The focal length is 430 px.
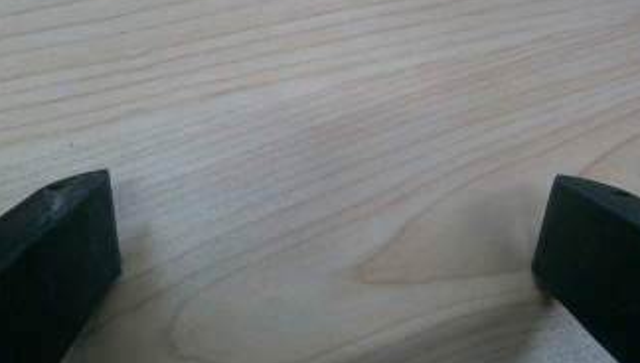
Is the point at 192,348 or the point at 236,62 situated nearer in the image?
the point at 192,348

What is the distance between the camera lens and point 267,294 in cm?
9.5

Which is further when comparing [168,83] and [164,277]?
[168,83]

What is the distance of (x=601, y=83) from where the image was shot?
12.5cm

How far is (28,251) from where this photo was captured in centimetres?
5.8

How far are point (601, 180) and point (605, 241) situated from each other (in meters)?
0.048

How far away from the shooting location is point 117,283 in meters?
0.093

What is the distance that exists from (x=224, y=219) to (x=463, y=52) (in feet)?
0.274

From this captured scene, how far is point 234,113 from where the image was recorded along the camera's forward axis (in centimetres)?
11.3

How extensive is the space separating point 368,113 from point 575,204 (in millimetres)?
54

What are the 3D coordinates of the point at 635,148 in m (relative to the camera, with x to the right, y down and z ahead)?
(0.081, -0.009, 0.117)

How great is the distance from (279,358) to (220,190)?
4.1 centimetres

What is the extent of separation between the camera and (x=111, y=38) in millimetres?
120

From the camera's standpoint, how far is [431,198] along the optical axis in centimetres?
10.7

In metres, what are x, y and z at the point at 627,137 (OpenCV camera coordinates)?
(0.080, -0.012, 0.118)

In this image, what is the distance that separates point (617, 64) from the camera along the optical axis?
0.128m

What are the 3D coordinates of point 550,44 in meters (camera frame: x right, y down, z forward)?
(0.067, -0.040, 0.130)

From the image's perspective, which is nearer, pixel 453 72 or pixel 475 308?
pixel 475 308

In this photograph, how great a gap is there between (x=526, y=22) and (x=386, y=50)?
0.147 feet

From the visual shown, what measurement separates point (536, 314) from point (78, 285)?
9.3 cm

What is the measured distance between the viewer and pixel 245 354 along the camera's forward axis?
3.52 inches
